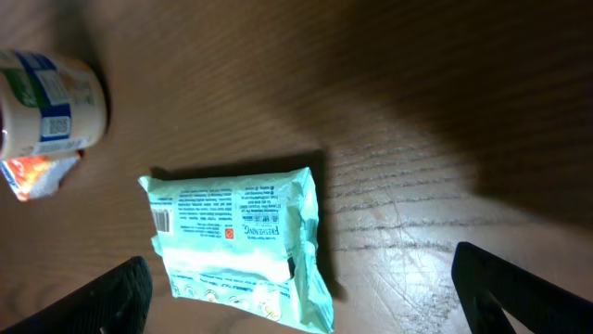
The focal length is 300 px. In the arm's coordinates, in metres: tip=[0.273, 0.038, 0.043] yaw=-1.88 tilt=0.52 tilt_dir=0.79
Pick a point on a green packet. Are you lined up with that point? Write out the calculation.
Green packet: pixel (235, 237)
Going straight down, the gripper lands at: (349, 216)
Error right in the image ≈ -0.051 m
Error up in the image ≈ -0.012 m
Image right, in the arm's axes = (cos(yaw), sin(yaw)) = (cos(-1.88), sin(-1.88)) = (-0.304, -0.953)
Image up, in the arm's axes = (-sin(yaw), cos(yaw)) = (0.953, -0.304)
Move = error right × image right + error up × image up = -0.051 × (-0.304, -0.953) + (-0.012) × (0.953, -0.304) = (0.004, 0.052) m
New position = tip + move = (0.273, 0.038) + (0.004, 0.052) = (0.277, 0.090) m
Length of the move = √(0.004² + 0.052²) = 0.052 m
Lined up (within 0.02 m)? 0.052 ≥ 0.02, so no
